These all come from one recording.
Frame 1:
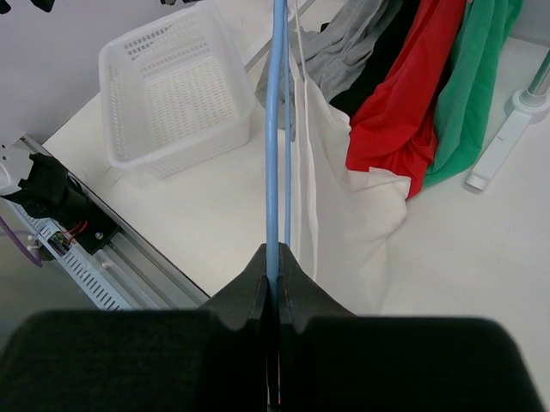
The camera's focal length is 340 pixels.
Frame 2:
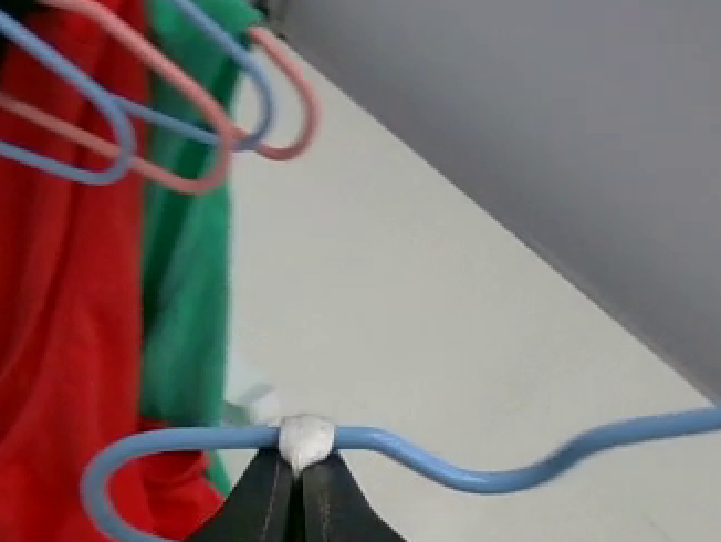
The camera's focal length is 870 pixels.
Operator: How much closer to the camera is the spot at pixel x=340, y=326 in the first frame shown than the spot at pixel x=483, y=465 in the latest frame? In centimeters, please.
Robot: 55.0 cm
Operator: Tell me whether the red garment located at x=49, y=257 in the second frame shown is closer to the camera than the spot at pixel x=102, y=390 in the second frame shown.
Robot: yes
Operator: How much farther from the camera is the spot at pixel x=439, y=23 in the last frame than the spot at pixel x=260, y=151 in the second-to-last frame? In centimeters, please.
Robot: 17.1 cm
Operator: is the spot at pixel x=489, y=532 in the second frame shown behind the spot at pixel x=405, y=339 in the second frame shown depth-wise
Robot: no
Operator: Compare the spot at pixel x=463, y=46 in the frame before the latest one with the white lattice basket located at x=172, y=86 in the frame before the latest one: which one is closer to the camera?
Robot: the spot at pixel x=463, y=46 in the frame before the latest one
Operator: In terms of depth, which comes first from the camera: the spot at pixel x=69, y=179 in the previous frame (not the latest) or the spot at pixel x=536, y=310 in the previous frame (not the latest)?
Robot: the spot at pixel x=536, y=310 in the previous frame (not the latest)
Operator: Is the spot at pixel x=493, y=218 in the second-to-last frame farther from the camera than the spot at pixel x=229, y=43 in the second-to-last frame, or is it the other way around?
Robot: the spot at pixel x=229, y=43 in the second-to-last frame
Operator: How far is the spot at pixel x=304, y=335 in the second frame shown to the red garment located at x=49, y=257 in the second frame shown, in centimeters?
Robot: 31.4 cm
